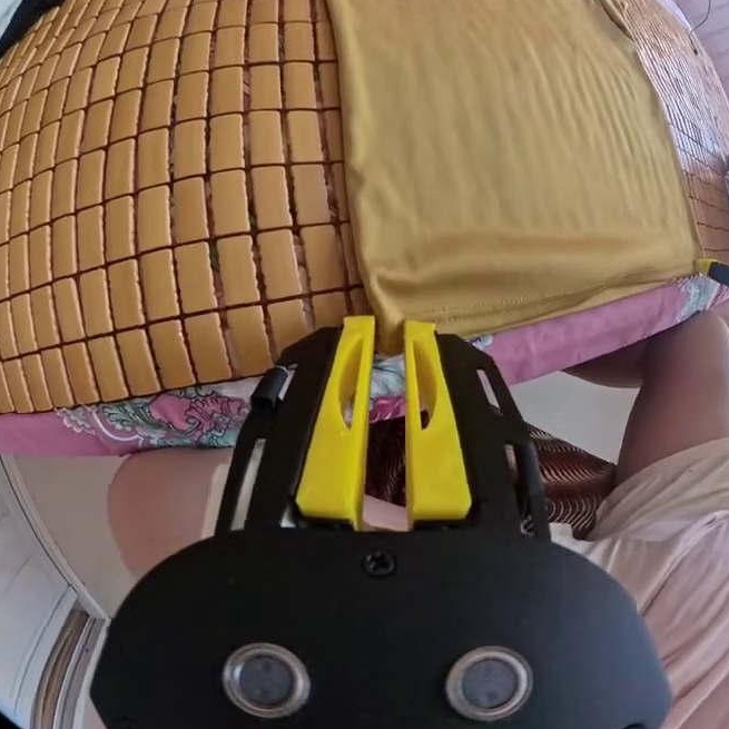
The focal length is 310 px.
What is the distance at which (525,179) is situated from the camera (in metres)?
0.221

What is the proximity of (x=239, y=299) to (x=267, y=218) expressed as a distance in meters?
0.058

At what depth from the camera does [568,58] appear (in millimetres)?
204

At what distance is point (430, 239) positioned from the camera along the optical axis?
0.217m

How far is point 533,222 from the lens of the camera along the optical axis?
0.753ft

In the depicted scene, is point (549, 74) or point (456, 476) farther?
point (549, 74)

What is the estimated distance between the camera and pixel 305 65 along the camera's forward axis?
6.68 inches

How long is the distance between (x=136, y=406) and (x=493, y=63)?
1.434ft

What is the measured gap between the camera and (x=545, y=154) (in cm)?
22.0

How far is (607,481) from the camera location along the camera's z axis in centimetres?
39.3

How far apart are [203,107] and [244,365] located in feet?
0.636

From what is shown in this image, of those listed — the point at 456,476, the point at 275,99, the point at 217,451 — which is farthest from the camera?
the point at 217,451

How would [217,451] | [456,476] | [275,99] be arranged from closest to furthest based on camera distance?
1. [456,476]
2. [275,99]
3. [217,451]

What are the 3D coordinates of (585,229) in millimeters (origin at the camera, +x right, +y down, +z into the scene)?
(223, -129, 244)

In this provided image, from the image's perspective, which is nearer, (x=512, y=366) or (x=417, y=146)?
(x=417, y=146)

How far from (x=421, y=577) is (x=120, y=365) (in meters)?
0.231

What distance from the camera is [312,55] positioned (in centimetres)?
16.8

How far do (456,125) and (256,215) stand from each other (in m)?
0.178

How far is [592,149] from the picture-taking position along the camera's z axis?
23.1 centimetres

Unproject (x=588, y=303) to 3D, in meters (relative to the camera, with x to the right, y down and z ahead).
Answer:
(0.226, -0.055, 0.261)

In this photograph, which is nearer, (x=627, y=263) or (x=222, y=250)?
(x=222, y=250)

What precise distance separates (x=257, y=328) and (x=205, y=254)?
62 millimetres

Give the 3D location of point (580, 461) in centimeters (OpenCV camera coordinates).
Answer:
(37.6, 18.7, 46.5)
